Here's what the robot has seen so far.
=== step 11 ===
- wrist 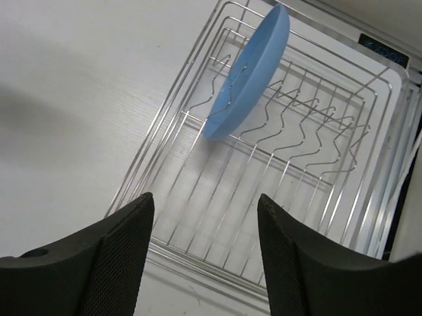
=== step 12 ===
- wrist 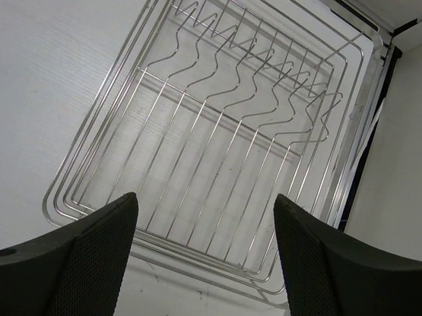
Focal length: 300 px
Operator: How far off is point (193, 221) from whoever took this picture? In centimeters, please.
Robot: 43.4 cm
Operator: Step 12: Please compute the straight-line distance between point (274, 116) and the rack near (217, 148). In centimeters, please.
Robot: 11.1 cm
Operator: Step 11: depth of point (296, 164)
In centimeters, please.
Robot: 50.5 cm
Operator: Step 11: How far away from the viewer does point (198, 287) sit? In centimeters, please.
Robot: 45.3 cm
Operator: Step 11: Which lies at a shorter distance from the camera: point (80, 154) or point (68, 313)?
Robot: point (68, 313)
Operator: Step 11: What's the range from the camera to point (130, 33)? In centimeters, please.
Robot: 51.3 cm
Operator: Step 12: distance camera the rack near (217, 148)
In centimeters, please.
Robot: 45.3 cm
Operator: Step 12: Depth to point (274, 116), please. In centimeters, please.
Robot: 48.3 cm
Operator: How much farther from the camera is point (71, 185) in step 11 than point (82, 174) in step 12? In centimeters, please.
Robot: 6.1 cm
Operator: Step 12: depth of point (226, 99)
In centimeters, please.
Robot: 46.1 cm
